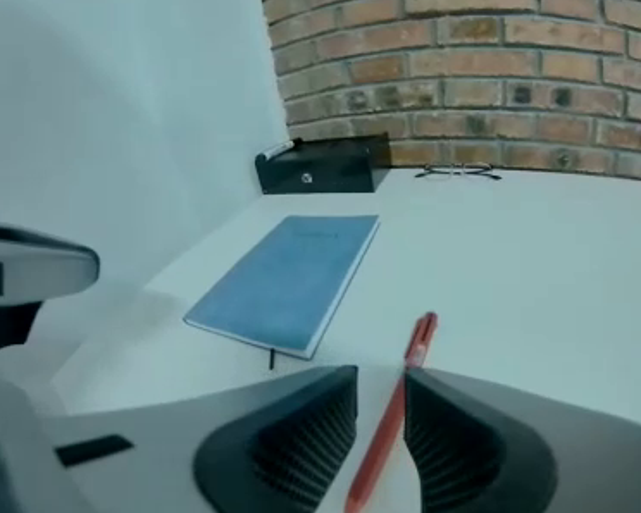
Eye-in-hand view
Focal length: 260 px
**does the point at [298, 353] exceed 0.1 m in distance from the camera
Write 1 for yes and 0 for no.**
1

